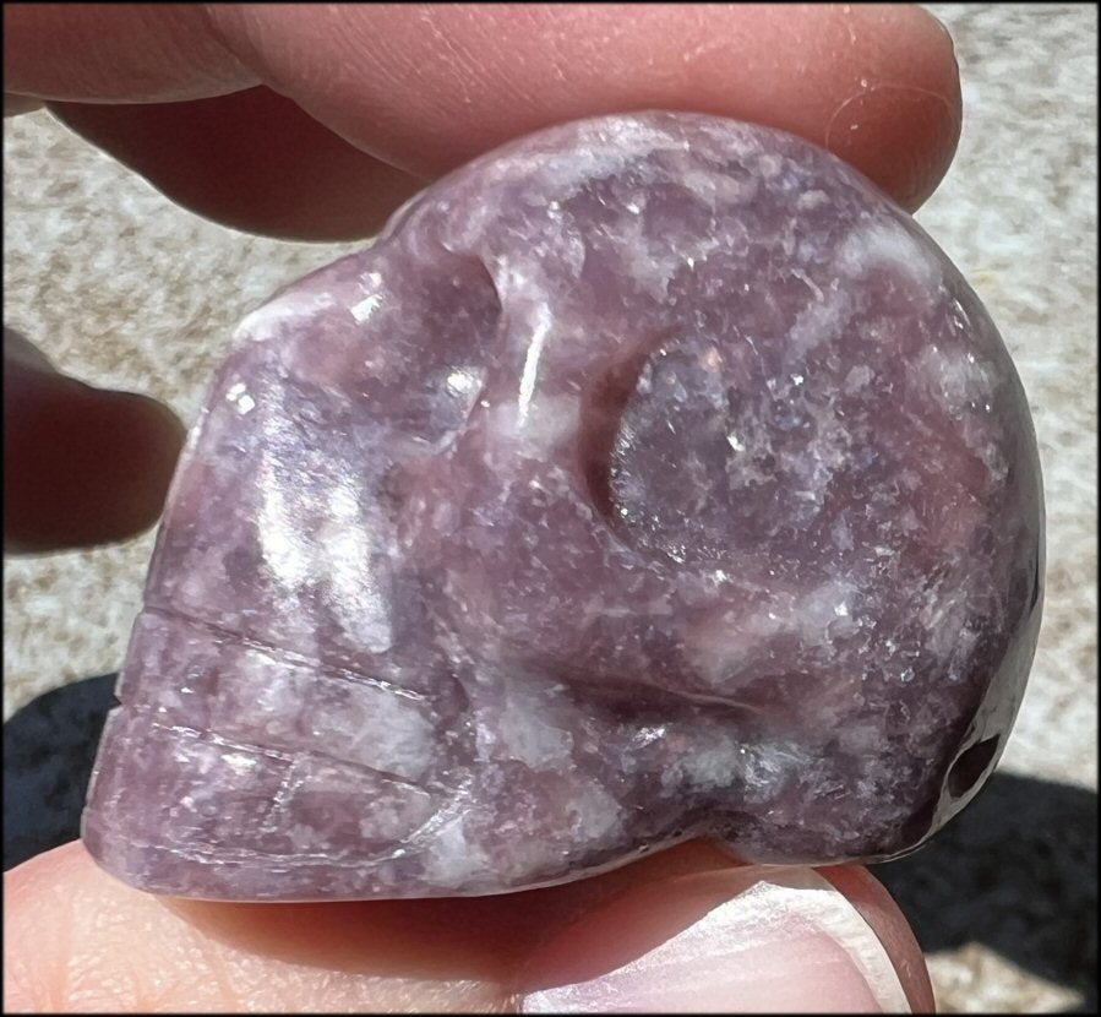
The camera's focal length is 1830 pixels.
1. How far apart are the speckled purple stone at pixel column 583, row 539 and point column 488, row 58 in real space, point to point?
approx 34mm
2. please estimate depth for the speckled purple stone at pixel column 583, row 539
Roughly 86mm.
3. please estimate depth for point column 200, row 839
Around 89mm.
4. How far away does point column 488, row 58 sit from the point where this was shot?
Around 106mm.
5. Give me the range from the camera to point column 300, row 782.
Maybe 88mm.
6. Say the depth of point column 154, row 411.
95mm.
